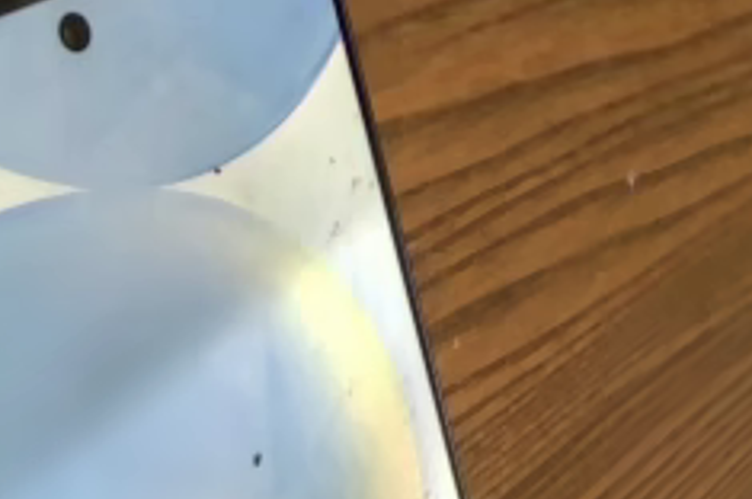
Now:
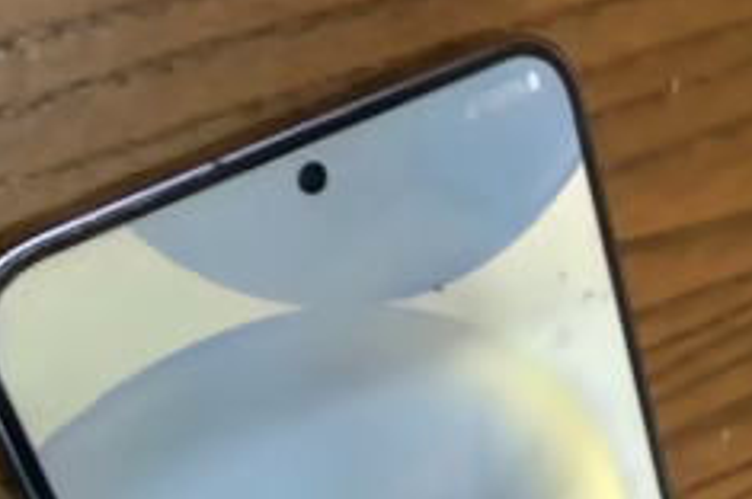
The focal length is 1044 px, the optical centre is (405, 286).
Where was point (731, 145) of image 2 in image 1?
[438, 29]
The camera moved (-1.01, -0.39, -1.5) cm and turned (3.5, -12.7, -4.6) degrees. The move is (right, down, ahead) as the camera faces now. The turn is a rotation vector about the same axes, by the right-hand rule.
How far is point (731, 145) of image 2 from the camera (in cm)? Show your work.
In image 1: (438, 29)
Lens distortion: small
Corrected for the turn = (438, 29) rotated by (-3.5, 12.7, 4.6) degrees = (692, 101)
Shift in y = 101 - 145 = -44 px
Pixels from centre = 101 - 286 = -185 px
Depth = (focal length × move down - pixels from centre × move ahead) / shift = (1044 × (-0.39) - (-185) × (-1.5)) / (-44) = (-407.16 - 277.5) / (-44) = -684.66 / (-44) = 15.6 cm
